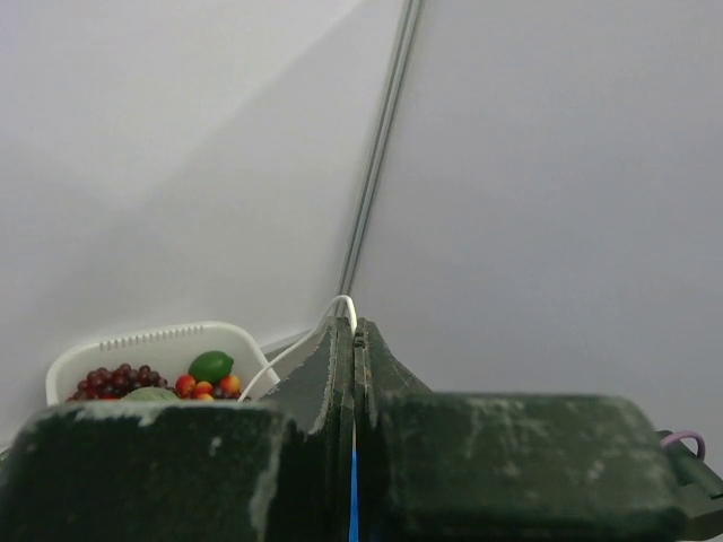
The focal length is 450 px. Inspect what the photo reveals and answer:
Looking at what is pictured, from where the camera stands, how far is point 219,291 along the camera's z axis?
92.4 cm

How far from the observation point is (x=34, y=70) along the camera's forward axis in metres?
0.536

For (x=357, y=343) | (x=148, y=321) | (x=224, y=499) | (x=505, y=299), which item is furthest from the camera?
(x=505, y=299)

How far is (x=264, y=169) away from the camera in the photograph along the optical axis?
85.8 centimetres

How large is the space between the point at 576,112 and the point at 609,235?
0.707 feet

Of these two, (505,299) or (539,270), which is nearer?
(539,270)

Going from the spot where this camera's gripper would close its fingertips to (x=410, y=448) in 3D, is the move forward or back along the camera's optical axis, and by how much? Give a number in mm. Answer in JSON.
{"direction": "back", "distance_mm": 116}

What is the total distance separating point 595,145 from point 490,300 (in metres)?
0.354

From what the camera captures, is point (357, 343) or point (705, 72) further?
point (705, 72)

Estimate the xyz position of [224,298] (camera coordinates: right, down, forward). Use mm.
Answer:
(-294, 54, 943)

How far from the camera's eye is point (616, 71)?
0.692 m

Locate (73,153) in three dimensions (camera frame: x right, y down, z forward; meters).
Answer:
(-0.403, -0.168, 0.612)

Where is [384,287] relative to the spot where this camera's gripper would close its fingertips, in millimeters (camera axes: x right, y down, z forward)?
(59, 17, 975)

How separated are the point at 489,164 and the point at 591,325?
1.172 feet

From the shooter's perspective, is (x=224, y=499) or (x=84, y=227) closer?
(x=224, y=499)

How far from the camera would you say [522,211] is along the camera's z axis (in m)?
0.843

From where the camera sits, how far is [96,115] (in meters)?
0.610

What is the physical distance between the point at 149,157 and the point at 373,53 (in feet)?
1.623

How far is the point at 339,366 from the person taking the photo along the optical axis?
97mm

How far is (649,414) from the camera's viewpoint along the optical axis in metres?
0.756

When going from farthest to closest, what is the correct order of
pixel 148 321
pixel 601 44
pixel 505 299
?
1. pixel 505 299
2. pixel 148 321
3. pixel 601 44

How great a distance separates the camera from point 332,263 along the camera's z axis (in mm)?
1149

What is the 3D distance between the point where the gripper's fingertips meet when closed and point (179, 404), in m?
0.115

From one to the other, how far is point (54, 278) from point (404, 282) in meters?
0.701

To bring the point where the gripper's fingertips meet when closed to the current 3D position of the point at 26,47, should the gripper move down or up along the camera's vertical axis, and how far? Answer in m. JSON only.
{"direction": "up", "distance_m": 0.285}

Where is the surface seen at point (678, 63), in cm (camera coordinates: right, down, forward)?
(45.9, -30.5, 63.8)

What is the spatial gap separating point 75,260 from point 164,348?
241 mm
